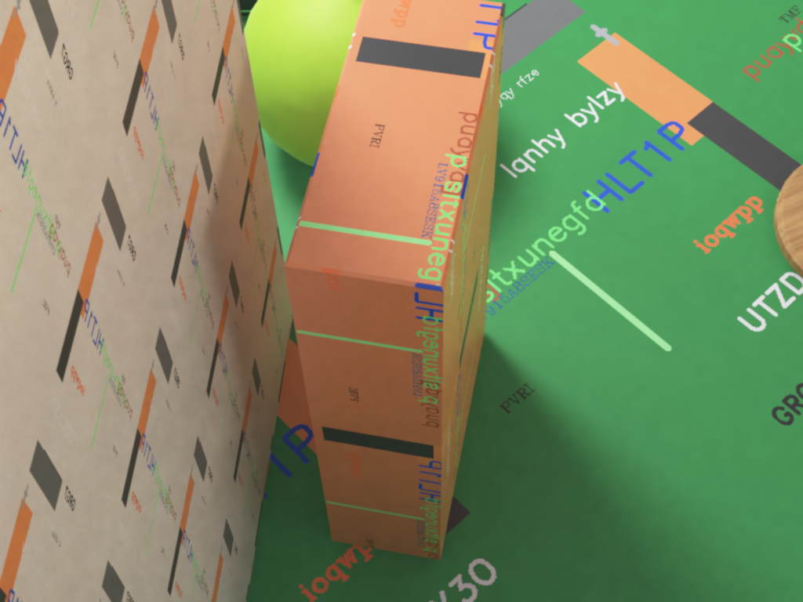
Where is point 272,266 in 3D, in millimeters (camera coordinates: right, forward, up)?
(-42, 425, 11)

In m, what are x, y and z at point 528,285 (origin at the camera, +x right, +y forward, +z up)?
(0.047, 0.483, 0.006)

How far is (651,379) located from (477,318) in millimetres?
80

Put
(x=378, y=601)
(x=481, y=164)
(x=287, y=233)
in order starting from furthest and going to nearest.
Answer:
(x=287, y=233) > (x=378, y=601) > (x=481, y=164)

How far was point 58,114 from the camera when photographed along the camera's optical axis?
0.689 feet

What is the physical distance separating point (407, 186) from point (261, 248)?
0.111m

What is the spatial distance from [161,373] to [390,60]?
97 millimetres

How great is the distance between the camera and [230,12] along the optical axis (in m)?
0.335

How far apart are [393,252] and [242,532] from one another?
0.481ft

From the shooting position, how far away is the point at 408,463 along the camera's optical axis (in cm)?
36.7

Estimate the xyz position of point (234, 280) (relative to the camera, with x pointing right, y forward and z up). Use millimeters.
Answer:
(-47, 363, 6)

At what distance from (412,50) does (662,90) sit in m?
0.233

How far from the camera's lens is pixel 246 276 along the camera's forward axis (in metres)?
0.381

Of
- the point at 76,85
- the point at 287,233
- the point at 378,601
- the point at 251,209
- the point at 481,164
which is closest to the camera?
the point at 76,85

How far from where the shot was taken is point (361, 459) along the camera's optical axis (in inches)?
14.62

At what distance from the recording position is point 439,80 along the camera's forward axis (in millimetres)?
319

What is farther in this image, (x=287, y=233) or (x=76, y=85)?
(x=287, y=233)

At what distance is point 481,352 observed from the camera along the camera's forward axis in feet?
1.535

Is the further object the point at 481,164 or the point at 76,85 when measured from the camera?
the point at 481,164

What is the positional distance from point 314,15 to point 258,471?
0.522 ft

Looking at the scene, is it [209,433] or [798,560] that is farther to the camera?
[798,560]

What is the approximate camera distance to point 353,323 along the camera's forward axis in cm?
30.7

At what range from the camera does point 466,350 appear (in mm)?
394
